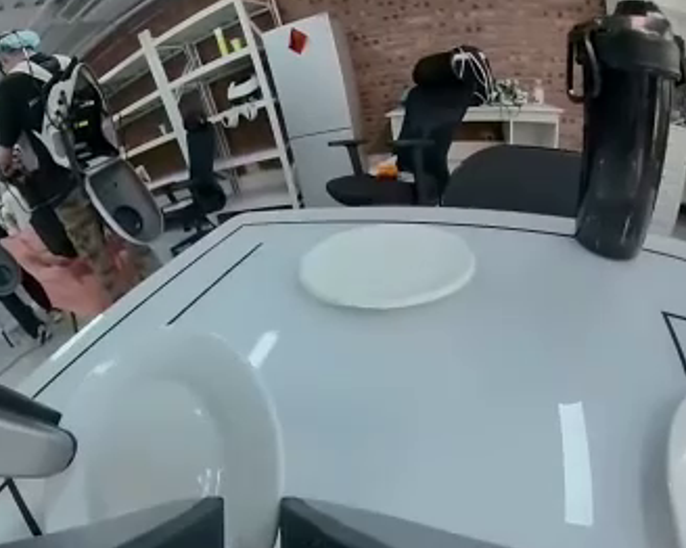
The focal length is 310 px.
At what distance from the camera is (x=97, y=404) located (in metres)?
0.113

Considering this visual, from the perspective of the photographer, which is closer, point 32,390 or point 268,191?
point 32,390

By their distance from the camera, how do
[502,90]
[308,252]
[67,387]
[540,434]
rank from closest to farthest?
[540,434] < [67,387] < [308,252] < [502,90]

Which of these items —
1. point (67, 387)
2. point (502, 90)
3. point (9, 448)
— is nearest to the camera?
point (9, 448)

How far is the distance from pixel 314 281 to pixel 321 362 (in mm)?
90

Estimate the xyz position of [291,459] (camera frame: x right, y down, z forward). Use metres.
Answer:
(-0.023, 0.094, 0.143)

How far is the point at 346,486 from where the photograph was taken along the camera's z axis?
0.129 m

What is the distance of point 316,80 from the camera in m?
2.255

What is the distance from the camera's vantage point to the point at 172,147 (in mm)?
3149

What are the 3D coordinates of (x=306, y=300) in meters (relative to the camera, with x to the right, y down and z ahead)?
(-0.030, 0.022, 0.268)

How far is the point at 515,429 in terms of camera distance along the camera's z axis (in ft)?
0.485

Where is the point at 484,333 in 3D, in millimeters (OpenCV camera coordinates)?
(95, 37, 212)

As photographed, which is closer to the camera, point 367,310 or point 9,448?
point 9,448

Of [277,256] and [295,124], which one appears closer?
[277,256]

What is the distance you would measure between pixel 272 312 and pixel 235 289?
0.068m

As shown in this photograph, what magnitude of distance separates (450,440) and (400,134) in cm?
210.2

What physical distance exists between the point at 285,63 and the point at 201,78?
2.963ft

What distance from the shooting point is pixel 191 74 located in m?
2.325

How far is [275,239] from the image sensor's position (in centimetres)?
39.9

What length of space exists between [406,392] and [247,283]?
0.649 ft

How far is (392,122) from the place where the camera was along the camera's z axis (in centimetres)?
237.8

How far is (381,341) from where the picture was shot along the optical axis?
0.214 metres

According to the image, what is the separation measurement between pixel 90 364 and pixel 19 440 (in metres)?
0.175
